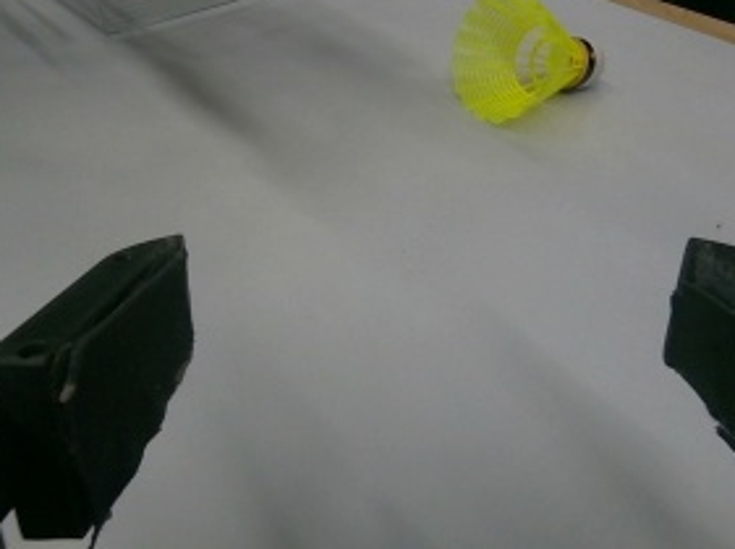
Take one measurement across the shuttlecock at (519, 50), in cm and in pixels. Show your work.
Physical size ≈ 6.0 cm
Edges: (467, 108), (553, 14)
Apparent size = √((553 - 467)² + (108 - 14)²) = 127 px
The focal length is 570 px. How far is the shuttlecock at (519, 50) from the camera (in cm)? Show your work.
Depth = focal length × physical size / apparent size = 570 × 6.0 / 127 = 26.9 cm
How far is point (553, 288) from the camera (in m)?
0.206
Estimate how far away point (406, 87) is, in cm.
31.3
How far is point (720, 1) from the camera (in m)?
1.063
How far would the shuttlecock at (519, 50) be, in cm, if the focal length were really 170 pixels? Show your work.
Depth = focal length × physical size / apparent size = 170 × 6.0 / 127 = 8.0 cm
